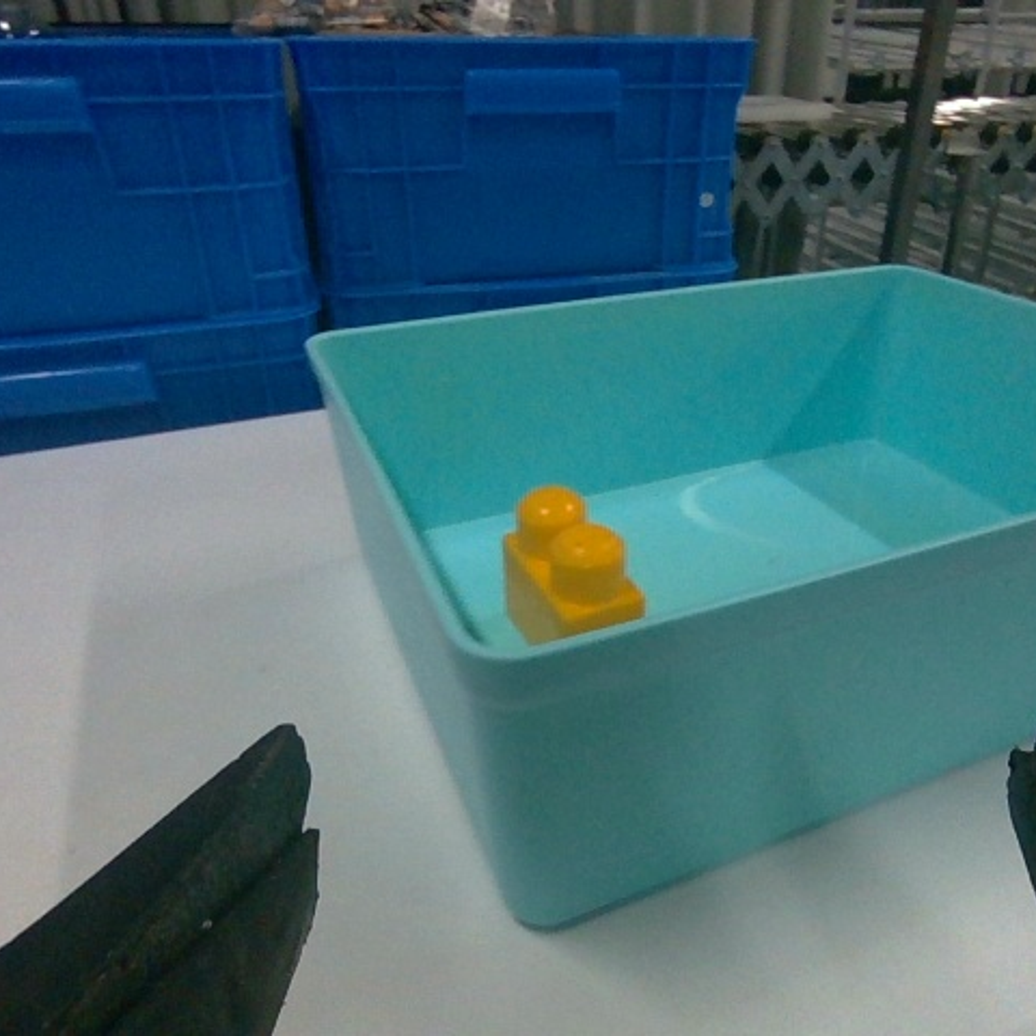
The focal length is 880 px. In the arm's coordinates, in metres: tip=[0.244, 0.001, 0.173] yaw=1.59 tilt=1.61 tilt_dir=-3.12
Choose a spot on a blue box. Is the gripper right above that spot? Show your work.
Blue box: pixel (795, 713)
Spot straight below the gripper: below the image
Error right in the image ≈ 0.042 m
Error up in the image ≈ 0.096 m
Image right, in the arm's axes = (cos(yaw), sin(yaw)) = (cos(1.59), sin(1.59)) = (-0.019, 1.000)
Image up, in the arm's axes = (-sin(yaw), cos(yaw)) = (-1.000, -0.019)
Move = error right × image right + error up × image up = 0.042 × (-0.019, 1.000) + 0.096 × (-1.000, -0.019) = (-0.097, 0.040) m
Goal = tip + move = (0.244, 0.001) + (-0.097, 0.040) = (0.147, 0.041) m
Distance to move = √((-0.097)² + 0.040²) = 0.105 m
Lined up (within 0.02 m)? 0.105 ≥ 0.02, so no
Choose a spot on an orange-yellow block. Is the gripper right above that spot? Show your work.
Orange-yellow block: pixel (570, 564)
Spot straight below the gripper: below the image
Error right in the image ≈ -0.017 m
Error up in the image ≈ 0.168 m
Image right, in the arm's axes = (cos(yaw), sin(yaw)) = (cos(1.59), sin(1.59)) = (-0.019, 1.000)
Image up, in the arm's axes = (-sin(yaw), cos(yaw)) = (-1.000, -0.019)
Move = error right × image right + error up × image up = -0.017 × (-0.019, 1.000) + 0.168 × (-1.000, -0.019) = (-0.168, -0.020) m
Goal = tip + move = (0.244, 0.001) + (-0.168, -0.020) = (0.076, -0.019) m
Distance to move = √((-0.168)² + (-0.020)²) = 0.169 m
Lined up (within 0.02 m)? 0.169 ≥ 0.02, so no
